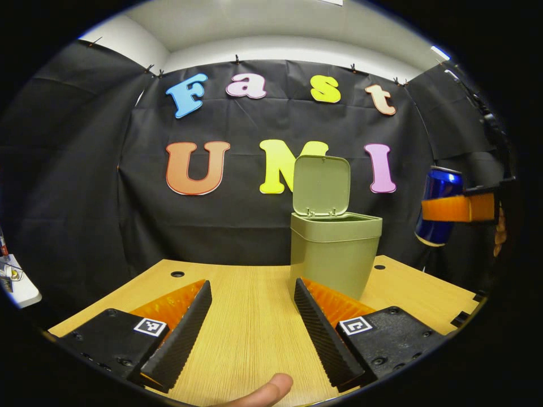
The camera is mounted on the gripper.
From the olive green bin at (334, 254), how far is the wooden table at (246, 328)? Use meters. 0.250 m.
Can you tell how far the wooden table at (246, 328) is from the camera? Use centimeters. 28.8 cm.
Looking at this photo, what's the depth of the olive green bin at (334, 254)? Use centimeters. 31.9 cm.
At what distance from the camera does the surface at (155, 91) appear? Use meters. 0.683 m.
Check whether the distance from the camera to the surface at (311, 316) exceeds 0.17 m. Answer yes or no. No.
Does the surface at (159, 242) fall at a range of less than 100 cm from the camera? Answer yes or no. Yes.
